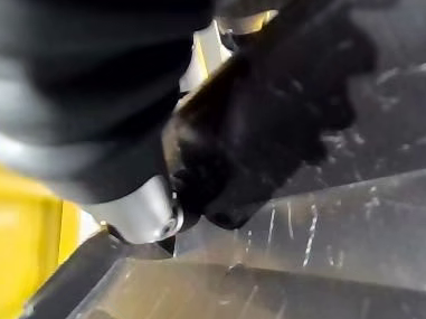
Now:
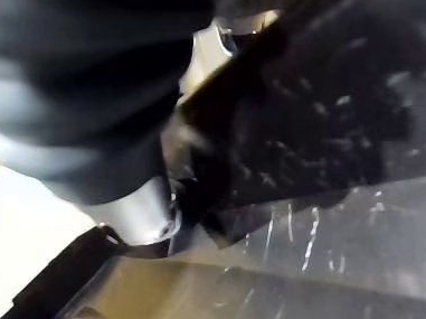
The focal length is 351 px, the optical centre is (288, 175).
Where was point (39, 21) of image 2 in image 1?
on the gripper
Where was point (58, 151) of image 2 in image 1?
on the gripper
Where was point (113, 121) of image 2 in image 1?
on the gripper
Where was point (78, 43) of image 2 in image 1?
on the gripper
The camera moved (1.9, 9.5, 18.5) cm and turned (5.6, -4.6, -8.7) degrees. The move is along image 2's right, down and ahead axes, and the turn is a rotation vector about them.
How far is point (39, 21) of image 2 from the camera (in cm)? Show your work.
Match in image 1: it moves with the camera, so can't triangulate
Depth ≈ 4.6 cm
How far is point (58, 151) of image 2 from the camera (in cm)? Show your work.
Match in image 1: it moves with the camera, so can't triangulate
Depth ≈ 6.4 cm
